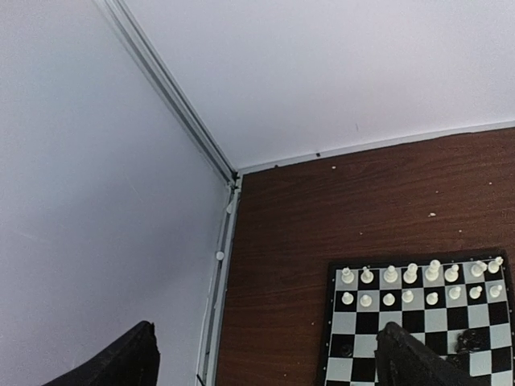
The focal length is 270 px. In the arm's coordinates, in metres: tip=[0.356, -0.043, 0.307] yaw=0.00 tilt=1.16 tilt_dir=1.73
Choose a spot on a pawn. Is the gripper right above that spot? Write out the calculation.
Pawn: at (475, 293)
Where the gripper would land: (342, 375)
Gap right in the picture: about 0.199 m
Gap up in the picture: about 0.068 m
Picture right, in the arm's axes = (cos(yaw), sin(yaw)) = (cos(0.00), sin(0.00)) = (1.000, 0.000)
Picture up, in the arm's axes = (-sin(yaw), cos(yaw)) = (0.000, 1.000)
Move = gap right * picture right + gap up * picture up = 0.199 * (1.000, 0.000) + 0.068 * (0.000, 1.000) = (0.199, 0.068) m
Target = tip + move = (0.356, -0.043) + (0.199, 0.068) = (0.555, 0.025) m
Length of the move = sqrt(0.199^2 + 0.068^2) = 0.210 m
Lined up (within 0.02 m)? 0.210 >= 0.02, so no
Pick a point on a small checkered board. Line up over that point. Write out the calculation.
Small checkered board: at (352, 325)
Where the gripper would land: (342, 375)
Gap right in the picture: about 0.020 m
Gap up in the picture: about 0.067 m
Picture right, in the arm's axes = (cos(yaw), sin(yaw)) = (cos(0.00), sin(0.00)) = (1.000, 0.000)
Picture up, in the arm's axes = (-sin(yaw), cos(yaw)) = (0.000, 1.000)
Move = gap right * picture right + gap up * picture up = 0.020 * (1.000, 0.000) + 0.067 * (0.000, 1.000) = (0.020, 0.067) m
Target = tip + move = (0.356, -0.043) + (0.020, 0.067) = (0.376, 0.024) m
Length of the move = sqrt(0.020^2 + 0.067^2) = 0.070 m
Lined up before moving (within 0.02 m)? 0.070 >= 0.02, so no
